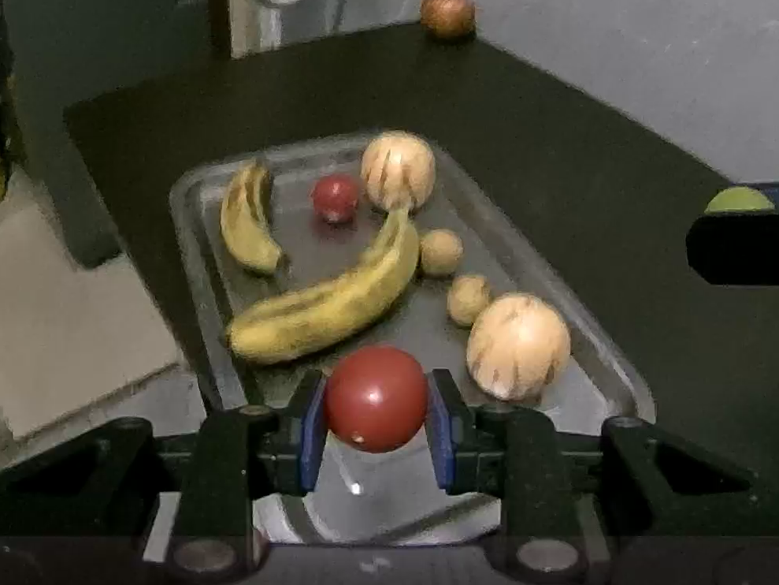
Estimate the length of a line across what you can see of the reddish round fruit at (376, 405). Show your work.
Physical span: about 2.8 cm
Opposite edges: (376, 346), (376, 452)
Span in pixels = 452 - 346 = 106 px
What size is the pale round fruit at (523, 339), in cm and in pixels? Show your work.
Physical span: about 5.3 cm
Opposite edges: (478, 385), (554, 309)
Span in pixels = sqrt((554 - 478)^2 + (385 - 309)^2) = 107 px
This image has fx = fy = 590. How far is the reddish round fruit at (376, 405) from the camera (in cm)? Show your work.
Distance = focal length * physical span / span in pixels = 590 * 2.8 / 106 = 15.6 cm
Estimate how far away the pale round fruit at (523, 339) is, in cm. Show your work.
Distance = focal length * physical span / span in pixels = 590 * 5.3 / 107 = 29.2 cm
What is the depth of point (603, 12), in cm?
53.0
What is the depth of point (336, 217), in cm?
38.2
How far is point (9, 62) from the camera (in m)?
0.97
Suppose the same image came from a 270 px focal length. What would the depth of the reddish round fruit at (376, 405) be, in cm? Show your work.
Distance = focal length * physical span / span in pixels = 270 * 2.8 / 106 = 7.1 cm
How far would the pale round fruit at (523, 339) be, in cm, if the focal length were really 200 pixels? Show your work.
Distance = focal length * physical span / span in pixels = 200 * 5.3 / 107 = 9.9 cm
